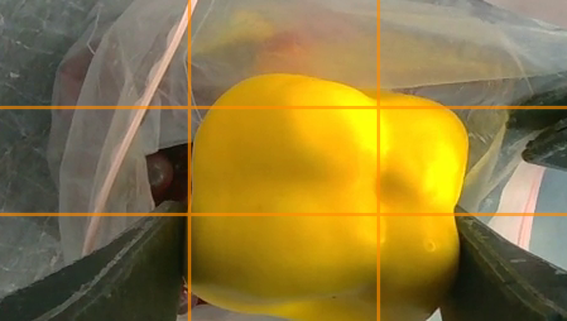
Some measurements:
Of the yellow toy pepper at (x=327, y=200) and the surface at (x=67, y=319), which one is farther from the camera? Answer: That's the yellow toy pepper at (x=327, y=200).
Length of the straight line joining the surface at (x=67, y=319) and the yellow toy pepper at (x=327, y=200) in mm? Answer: ~52 millimetres
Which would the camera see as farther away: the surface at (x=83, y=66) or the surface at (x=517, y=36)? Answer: That's the surface at (x=83, y=66).
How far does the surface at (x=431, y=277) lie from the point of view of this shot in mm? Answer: I'd say 111 millimetres.
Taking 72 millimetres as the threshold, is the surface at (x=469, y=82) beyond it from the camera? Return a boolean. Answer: true
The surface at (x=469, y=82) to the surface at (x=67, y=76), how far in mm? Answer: ~283 millimetres
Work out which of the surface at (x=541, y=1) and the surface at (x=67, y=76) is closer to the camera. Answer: The surface at (x=541, y=1) is closest.
